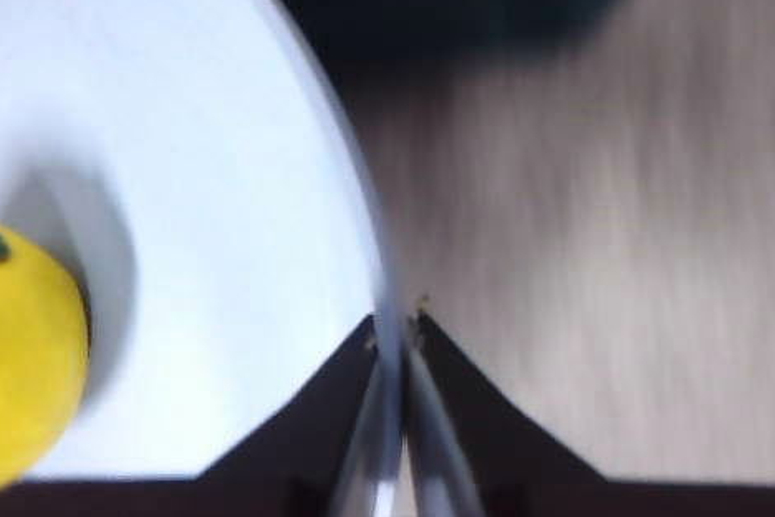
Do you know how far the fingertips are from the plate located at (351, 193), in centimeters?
3.3 cm
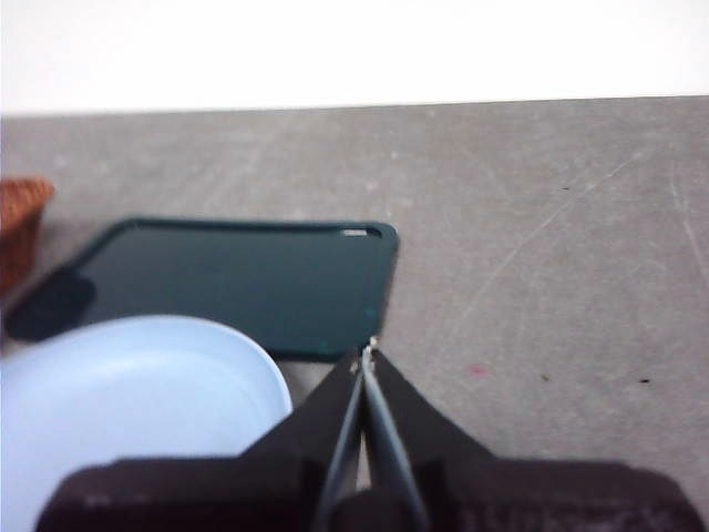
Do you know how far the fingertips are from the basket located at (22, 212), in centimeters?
36.8 cm
